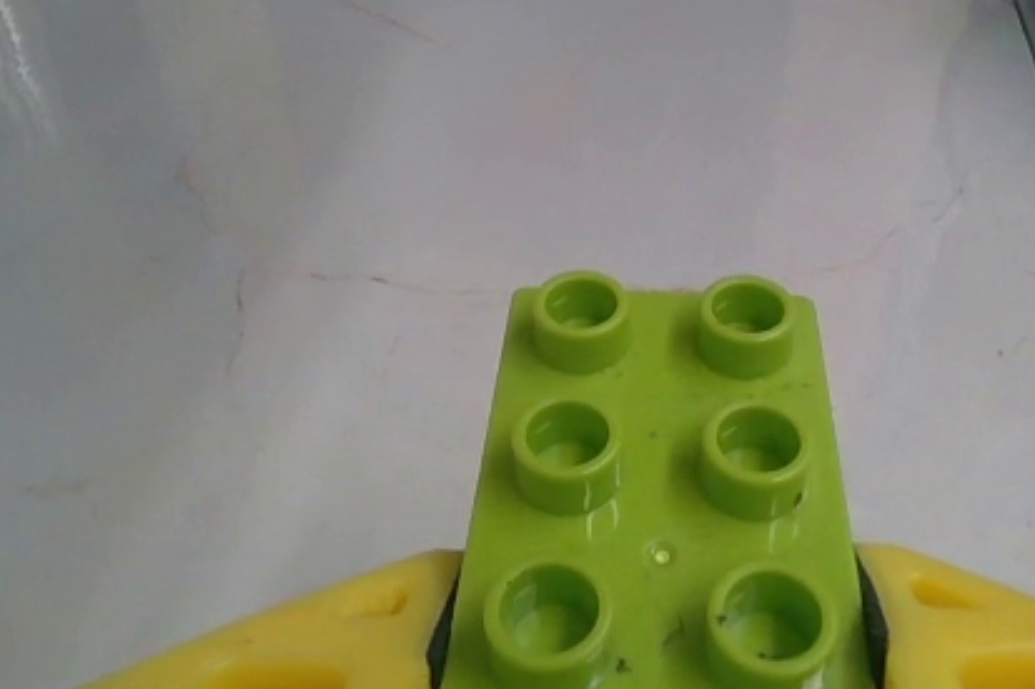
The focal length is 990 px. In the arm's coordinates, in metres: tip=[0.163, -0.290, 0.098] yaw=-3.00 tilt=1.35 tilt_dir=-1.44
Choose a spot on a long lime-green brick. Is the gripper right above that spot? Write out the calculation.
Long lime-green brick: at (655, 494)
Spot straight below the gripper: (659, 605)
Gap right in the picture ≈ -0.001 m
Gap up in the picture ≈ 0.000 m
Picture right, in the arm's axes = (cos(yaw), sin(yaw)) = (cos(-3.00), sin(-3.00)) = (-0.990, -0.141)
Picture up, in the arm's axes = (-sin(yaw), cos(yaw)) = (0.141, -0.990)
Move = gap right · picture right + gap up · picture up = -0.001 · (-0.990, -0.141) + 0.000 · (0.141, -0.990) = (0.001, 0.000) m
Target = tip + move = (0.163, -0.290) + (0.001, 0.000) = (0.164, -0.290) m
Length of the move = √(0.001² + 0.000²) = 0.001 m
Lined up (within 0.02 m)? 0.001 < 0.02, so yes
